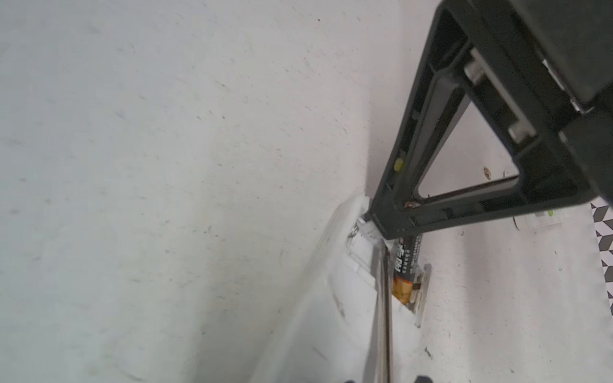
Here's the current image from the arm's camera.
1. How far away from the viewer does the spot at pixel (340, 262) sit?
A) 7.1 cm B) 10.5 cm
B)
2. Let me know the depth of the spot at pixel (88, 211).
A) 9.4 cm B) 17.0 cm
A)
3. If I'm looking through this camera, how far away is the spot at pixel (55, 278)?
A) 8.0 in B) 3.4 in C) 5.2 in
B)
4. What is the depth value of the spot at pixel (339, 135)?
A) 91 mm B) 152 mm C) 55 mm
B)
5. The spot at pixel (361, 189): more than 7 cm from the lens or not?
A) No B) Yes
B)
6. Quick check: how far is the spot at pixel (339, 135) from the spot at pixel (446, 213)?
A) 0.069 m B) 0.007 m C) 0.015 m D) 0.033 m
A)
